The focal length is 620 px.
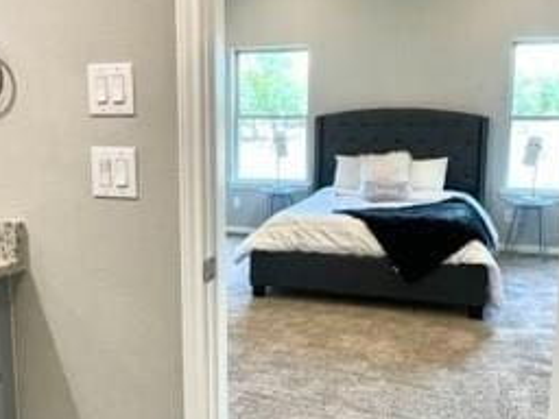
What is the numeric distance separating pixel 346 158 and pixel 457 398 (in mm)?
3046

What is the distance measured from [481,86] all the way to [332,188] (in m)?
1.56

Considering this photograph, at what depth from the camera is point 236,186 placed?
6177 mm

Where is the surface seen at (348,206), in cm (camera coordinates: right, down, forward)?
(51, -3, 456)

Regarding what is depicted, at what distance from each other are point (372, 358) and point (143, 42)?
7.45ft

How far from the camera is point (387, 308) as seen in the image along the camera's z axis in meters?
4.00

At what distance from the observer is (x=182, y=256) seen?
148 centimetres

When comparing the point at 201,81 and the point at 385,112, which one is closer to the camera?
the point at 201,81

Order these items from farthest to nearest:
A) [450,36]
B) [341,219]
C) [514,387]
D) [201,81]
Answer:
[450,36] → [341,219] → [514,387] → [201,81]

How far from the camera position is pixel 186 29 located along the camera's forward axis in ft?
4.50

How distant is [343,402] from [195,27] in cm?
192

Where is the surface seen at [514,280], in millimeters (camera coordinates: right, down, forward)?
(1762, 527, 4616)

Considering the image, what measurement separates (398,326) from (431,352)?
41 cm

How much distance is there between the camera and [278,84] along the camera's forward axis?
5975 mm

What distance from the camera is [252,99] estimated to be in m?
6.08

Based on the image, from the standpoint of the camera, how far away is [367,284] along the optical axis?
395cm

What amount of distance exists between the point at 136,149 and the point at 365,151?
433cm

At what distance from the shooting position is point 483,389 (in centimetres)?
287

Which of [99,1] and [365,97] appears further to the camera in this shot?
[365,97]

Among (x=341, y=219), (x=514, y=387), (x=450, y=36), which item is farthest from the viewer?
(x=450, y=36)

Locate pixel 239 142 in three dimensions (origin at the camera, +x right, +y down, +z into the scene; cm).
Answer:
(-40, -67, 618)

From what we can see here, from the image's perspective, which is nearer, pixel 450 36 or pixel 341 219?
pixel 341 219

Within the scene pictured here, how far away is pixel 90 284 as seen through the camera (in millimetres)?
1599
